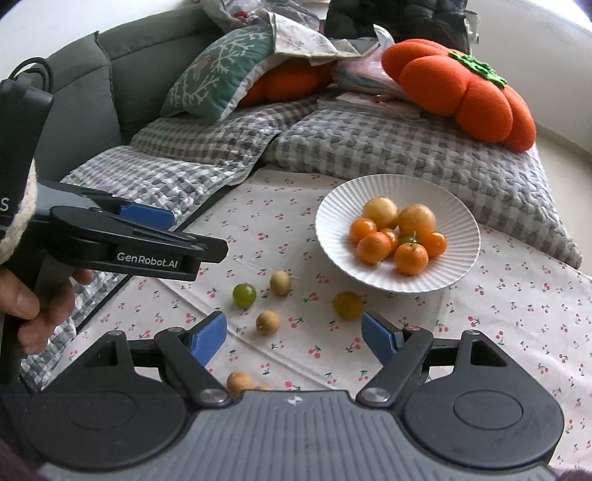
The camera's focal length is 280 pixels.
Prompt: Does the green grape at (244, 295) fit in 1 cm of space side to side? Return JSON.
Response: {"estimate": false}

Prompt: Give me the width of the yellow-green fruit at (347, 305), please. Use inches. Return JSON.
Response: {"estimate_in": 1.3}

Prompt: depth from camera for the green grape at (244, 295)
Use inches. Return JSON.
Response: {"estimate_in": 12.1}

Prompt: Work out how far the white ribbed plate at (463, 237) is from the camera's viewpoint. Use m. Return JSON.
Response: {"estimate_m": 0.297}

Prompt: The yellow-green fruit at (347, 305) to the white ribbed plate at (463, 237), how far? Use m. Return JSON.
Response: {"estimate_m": 0.173}

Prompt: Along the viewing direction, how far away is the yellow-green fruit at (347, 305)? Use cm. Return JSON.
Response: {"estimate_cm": 28.0}

